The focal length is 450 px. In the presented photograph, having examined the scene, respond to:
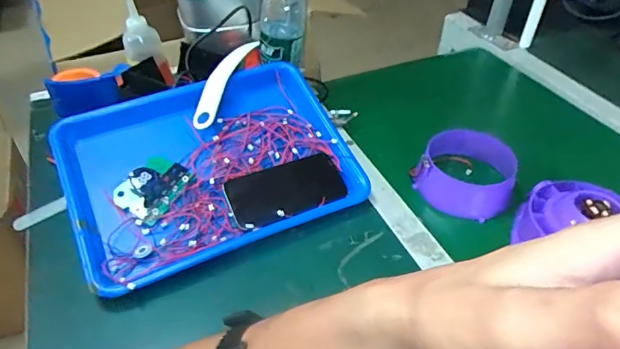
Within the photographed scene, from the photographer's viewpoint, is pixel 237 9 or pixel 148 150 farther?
pixel 237 9

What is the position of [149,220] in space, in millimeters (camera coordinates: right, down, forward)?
(-185, 53, 522)

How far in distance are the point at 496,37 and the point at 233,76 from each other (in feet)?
1.933

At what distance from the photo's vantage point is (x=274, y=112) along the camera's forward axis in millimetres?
630

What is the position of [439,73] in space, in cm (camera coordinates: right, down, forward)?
(25.9, -20.1, 90.6)

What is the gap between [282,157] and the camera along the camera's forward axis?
0.592m

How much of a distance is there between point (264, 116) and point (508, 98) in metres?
0.590

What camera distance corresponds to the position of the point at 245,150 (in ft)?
1.928

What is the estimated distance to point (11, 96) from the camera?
5.106ft

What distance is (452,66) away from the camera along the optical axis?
90.1 cm

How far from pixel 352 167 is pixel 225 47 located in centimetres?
30.3

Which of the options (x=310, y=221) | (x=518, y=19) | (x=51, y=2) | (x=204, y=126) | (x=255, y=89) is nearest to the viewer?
(x=310, y=221)

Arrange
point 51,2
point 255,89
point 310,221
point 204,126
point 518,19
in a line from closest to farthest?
point 310,221 → point 204,126 → point 255,89 → point 518,19 → point 51,2

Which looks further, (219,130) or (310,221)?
(219,130)

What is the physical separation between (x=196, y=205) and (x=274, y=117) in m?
0.167

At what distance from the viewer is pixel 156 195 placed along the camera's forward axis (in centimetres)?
53.5

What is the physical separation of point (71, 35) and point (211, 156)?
769 mm

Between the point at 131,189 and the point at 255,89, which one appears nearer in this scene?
the point at 131,189

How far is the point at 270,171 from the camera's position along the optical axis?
0.575 m

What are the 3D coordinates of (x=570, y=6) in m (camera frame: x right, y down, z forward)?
(0.536, -0.346, 0.936)

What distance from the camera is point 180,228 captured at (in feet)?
1.708

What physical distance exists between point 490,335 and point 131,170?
491mm

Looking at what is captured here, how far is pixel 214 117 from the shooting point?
580mm
